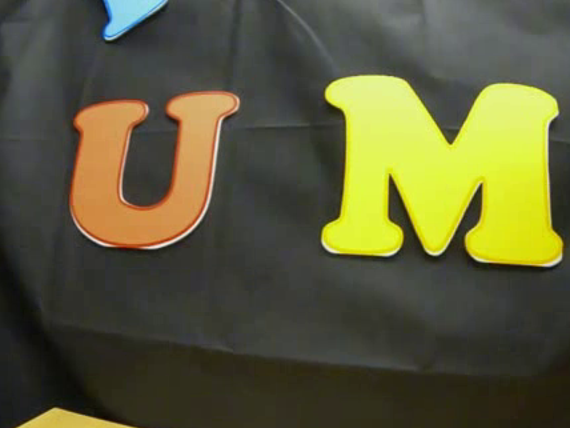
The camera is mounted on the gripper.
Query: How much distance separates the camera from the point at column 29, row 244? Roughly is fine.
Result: The point at column 29, row 244 sits about 70cm away.
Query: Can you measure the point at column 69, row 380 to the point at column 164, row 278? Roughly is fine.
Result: 30cm
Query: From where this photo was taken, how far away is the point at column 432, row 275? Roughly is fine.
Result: It's 61cm away.
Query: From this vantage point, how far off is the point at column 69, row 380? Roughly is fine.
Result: The point at column 69, row 380 sits about 67cm away.
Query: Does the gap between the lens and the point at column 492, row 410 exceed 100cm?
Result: nope
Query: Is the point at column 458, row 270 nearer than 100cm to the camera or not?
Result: yep
